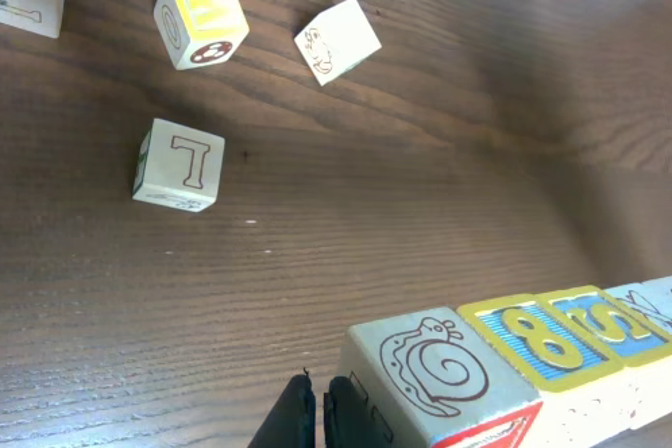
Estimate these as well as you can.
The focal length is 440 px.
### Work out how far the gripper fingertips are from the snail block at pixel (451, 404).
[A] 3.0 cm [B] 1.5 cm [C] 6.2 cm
A

